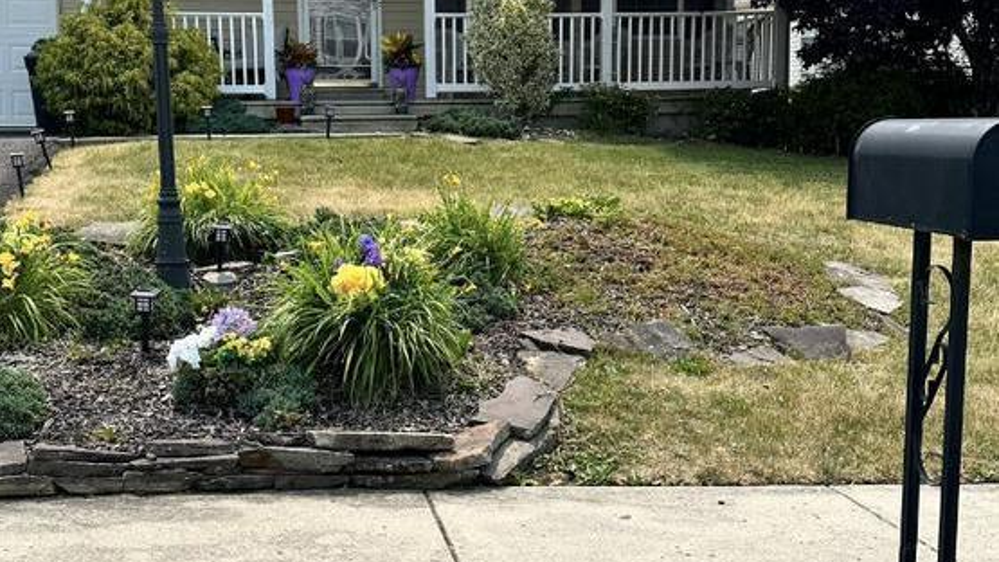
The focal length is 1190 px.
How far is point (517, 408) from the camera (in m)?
5.328
